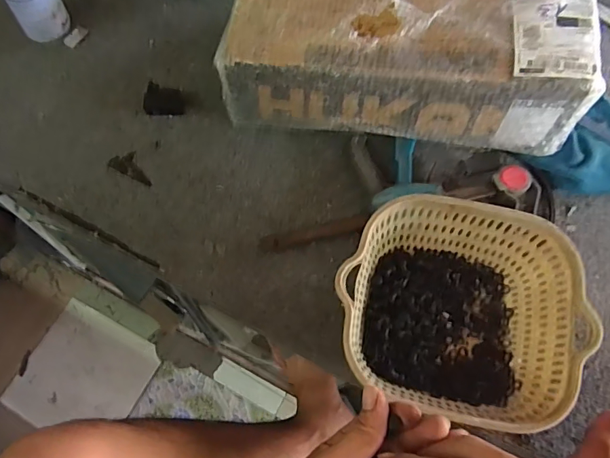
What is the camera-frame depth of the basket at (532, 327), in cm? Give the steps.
Edge pixels: (342, 327), (604, 328)
True size parallel to the image plane ~ 25.3 cm
Size in the image = sqrt((604 - 342)**2 + (328 - 327)**2) = 262 px
Focal length ~ 460 px
Distance = focal length * true size / size in the image = 460 * 25.3 / 262 = 44.4 cm
